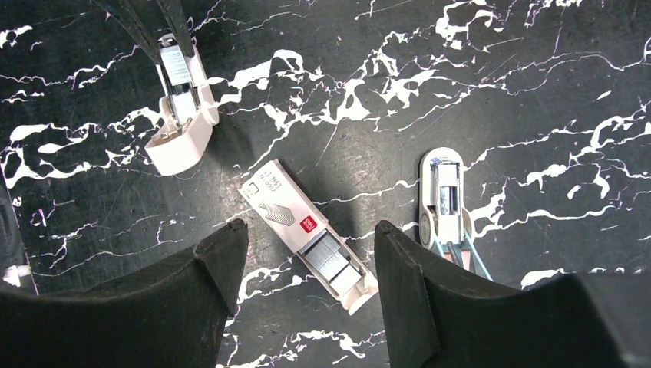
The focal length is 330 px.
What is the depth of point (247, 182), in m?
0.206
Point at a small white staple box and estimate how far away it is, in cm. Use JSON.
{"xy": [276, 198], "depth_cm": 20.5}
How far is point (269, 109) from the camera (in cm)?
22.4
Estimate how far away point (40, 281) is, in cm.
22.7
